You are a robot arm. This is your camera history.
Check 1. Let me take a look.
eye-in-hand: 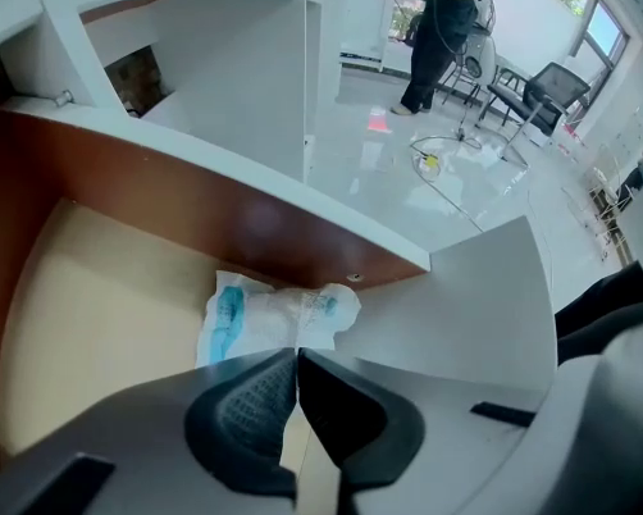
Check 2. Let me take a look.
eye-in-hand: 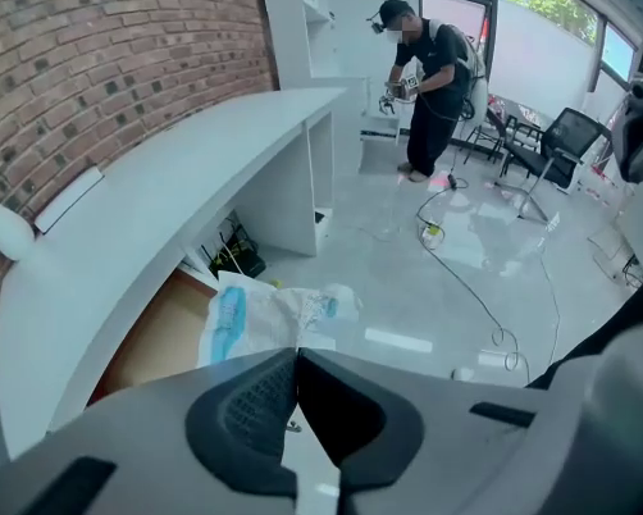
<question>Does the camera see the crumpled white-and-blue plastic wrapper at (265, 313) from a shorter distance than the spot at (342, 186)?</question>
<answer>Yes.</answer>
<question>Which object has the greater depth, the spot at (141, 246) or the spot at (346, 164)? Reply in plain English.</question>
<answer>That's the spot at (346, 164).</answer>
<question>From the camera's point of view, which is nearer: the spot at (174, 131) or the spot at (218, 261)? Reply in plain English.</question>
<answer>Going with the spot at (174, 131).</answer>
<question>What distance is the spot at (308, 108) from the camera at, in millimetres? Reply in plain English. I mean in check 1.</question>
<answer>Somewhere near 816 millimeters.</answer>
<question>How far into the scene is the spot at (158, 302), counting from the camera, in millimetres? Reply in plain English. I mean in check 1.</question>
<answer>Somewhere near 141 millimeters.</answer>
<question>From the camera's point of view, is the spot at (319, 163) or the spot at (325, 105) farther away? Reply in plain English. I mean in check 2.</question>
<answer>The more distant is the spot at (319, 163).</answer>
